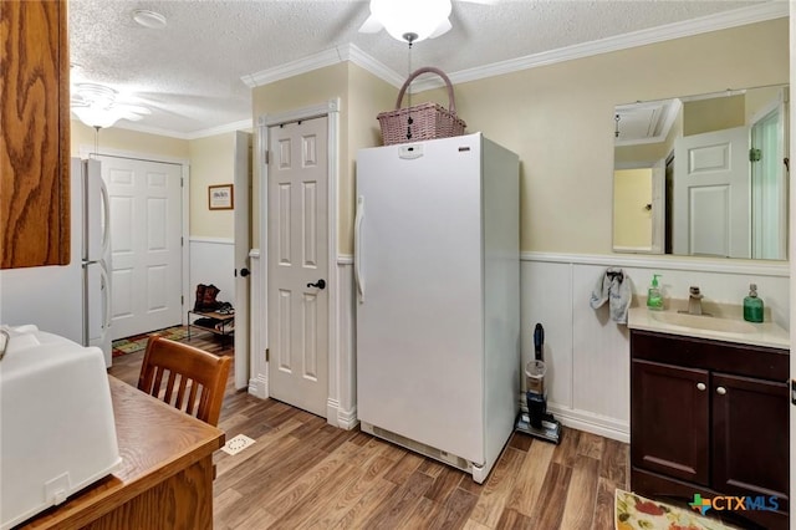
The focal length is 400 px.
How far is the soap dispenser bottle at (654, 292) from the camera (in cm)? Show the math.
Endpoints: (655, 273), (654, 310)
Actual size: about 19.9 cm
Apparent size = sqrt((655 - 654)^2 + (310 - 273)^2) = 37 px
Distance from the camera = focal length * actual size / apparent size = 400 * 19.9 / 37 = 215.1 cm
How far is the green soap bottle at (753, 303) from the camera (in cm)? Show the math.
Endpoints: (753, 283), (753, 322)
Actual size: about 18.9 cm
Apparent size = 322 - 283 = 39 px
Distance from the camera = focal length * actual size / apparent size = 400 * 18.9 / 39 = 193.8 cm
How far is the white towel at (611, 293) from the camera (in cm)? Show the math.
Endpoints: (618, 268), (618, 324)
Actual size: about 32.1 cm
Apparent size = 324 - 268 = 56 px
Distance from the camera = focal length * actual size / apparent size = 400 * 32.1 / 56 = 229.3 cm
